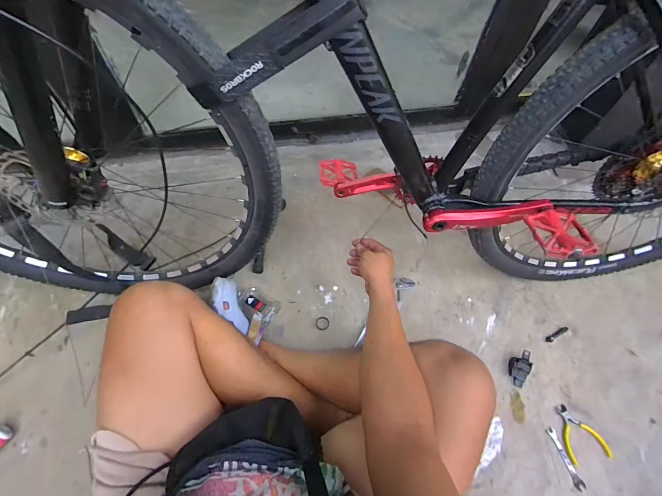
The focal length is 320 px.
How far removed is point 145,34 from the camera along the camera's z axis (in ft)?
1.252

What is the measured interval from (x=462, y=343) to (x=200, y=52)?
792mm

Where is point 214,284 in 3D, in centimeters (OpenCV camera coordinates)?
(-26.1, 8.3, 72.6)

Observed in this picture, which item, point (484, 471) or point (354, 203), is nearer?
point (484, 471)

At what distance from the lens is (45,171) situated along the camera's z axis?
452 mm

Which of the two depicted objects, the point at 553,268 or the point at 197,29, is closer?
the point at 197,29

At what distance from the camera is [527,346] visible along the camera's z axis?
2.666 feet

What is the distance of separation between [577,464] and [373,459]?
0.552m

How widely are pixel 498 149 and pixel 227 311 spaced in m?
0.623

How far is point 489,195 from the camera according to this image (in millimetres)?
615

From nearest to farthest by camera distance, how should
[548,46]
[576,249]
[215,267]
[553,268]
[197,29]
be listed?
[197,29] → [548,46] → [576,249] → [215,267] → [553,268]

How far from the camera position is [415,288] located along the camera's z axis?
0.872m

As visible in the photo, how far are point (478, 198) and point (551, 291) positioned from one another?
1.547 ft

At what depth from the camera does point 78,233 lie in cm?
72.5

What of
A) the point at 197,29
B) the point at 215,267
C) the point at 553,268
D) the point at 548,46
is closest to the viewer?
the point at 197,29

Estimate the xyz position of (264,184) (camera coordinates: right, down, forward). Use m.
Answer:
(-0.115, -0.109, 0.557)

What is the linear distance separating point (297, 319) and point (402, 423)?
420mm

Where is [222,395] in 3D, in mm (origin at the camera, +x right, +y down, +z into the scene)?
(-194, 264, 578)

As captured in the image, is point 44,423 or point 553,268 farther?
point 553,268

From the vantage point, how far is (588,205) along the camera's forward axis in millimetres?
589

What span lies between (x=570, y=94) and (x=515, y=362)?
1.933 feet

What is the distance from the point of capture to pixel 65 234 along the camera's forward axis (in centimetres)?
70.1

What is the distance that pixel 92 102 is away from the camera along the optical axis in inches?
20.25
